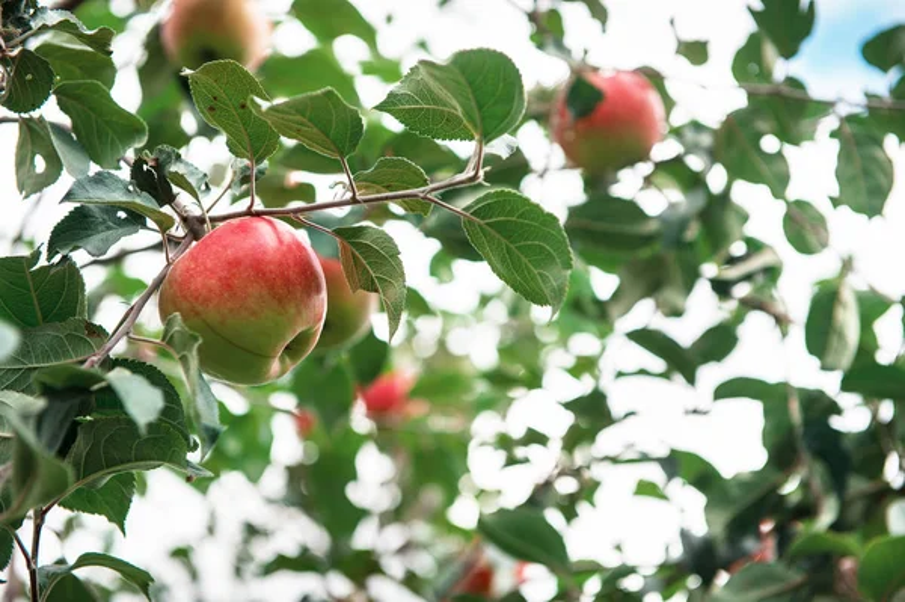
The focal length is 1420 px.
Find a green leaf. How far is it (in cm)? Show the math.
Location: (460, 97)
Endpoints: (374, 107), (524, 89)
Size in pixels = √((524 − 374)² + (107 − 89)²) = 151 px
True size ≈ 6.2 cm
Distance from the camera = focal length × true size ÷ size in pixels = 1420 × 6.2 ÷ 151 = 58.3 cm
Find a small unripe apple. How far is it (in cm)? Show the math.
Location: (249, 299)
Endpoints: (228, 222), (270, 379)
Size in pixels = √((270 − 228)² + (379 − 222)²) = 163 px
True size ≈ 7.0 cm
Distance from the camera = focal length × true size ÷ size in pixels = 1420 × 7.0 ÷ 163 = 61.0 cm
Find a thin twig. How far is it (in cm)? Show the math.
Location: (371, 198)
Endpoints: (214, 222), (483, 174)
Size in pixels = √((483 − 214)² + (222 − 174)²) = 273 px
True size ≈ 11.5 cm
Distance from the camera = focal length × true size ÷ size in pixels = 1420 × 11.5 ÷ 273 = 59.8 cm
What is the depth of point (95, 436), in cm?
56.0
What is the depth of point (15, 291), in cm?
59.5
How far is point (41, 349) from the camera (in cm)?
56.3
